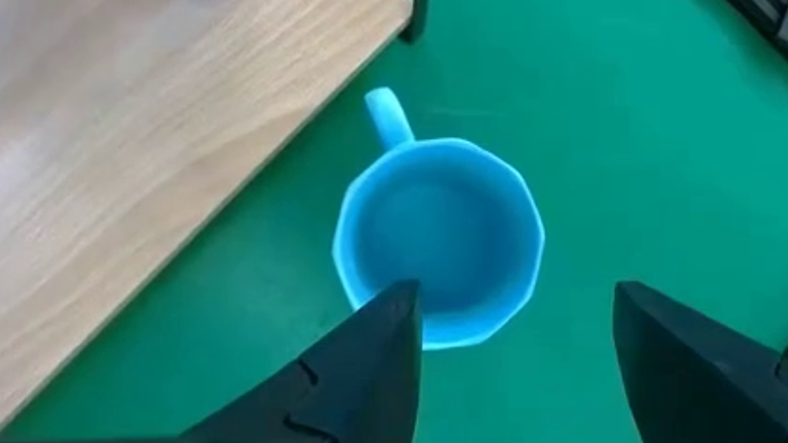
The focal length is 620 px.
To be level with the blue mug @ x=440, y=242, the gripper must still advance 22.3 cm.
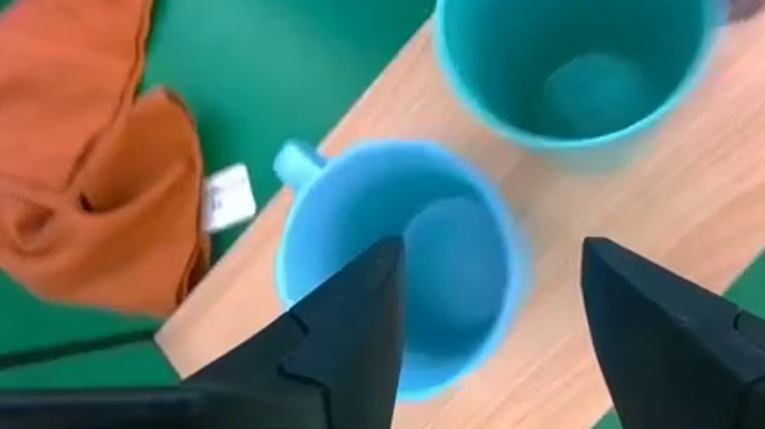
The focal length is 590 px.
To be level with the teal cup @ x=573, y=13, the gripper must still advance 14.6 cm.
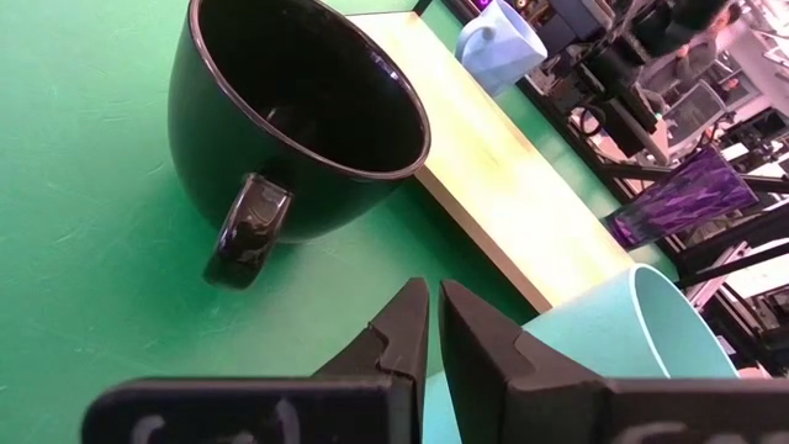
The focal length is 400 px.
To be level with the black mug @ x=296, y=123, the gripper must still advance 13.5 cm.
